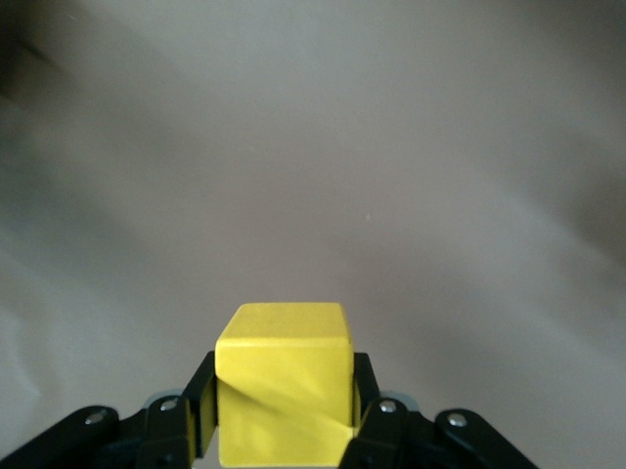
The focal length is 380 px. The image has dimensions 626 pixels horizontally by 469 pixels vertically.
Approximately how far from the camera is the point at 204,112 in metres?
0.485

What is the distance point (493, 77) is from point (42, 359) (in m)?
0.790

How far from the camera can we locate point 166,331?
57.9 cm

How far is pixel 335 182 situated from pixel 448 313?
0.233 m

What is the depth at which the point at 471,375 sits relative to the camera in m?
0.529

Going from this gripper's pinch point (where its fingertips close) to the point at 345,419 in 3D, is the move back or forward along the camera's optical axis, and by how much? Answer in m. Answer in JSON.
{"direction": "back", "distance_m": 0.027}

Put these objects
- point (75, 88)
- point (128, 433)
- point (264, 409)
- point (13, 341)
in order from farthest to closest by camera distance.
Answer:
point (13, 341)
point (75, 88)
point (264, 409)
point (128, 433)

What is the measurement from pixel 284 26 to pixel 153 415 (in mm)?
452

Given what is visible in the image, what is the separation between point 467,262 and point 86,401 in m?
0.653

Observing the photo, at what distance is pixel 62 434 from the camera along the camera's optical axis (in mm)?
100

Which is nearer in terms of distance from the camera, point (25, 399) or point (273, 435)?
point (273, 435)

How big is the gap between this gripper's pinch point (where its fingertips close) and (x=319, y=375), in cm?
3.2

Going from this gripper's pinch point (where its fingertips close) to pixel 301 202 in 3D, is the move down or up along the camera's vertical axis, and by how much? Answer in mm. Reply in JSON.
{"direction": "up", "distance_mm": 104}

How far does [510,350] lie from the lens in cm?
51.2

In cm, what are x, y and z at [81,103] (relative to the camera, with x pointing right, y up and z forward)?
(-31.4, 17.9, 50.4)

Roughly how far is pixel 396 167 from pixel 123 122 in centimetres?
36.5

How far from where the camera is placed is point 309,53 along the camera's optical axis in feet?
1.479

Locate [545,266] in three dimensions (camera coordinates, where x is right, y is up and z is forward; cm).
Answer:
(29.2, -3.8, 47.7)

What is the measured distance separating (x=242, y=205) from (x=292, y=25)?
0.754ft

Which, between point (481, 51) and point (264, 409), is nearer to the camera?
point (264, 409)

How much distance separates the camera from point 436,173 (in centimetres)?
46.6

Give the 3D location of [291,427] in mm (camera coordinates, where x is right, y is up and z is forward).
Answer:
(-9, -70, 137)

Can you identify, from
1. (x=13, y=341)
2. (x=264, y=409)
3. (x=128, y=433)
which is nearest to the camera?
(x=128, y=433)

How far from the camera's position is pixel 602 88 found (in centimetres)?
41.9

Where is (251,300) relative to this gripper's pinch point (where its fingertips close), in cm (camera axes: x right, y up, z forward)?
(-8.1, -3.3, 38.1)

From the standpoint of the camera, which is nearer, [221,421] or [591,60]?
[221,421]

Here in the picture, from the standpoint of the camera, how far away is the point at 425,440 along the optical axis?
0.106 meters
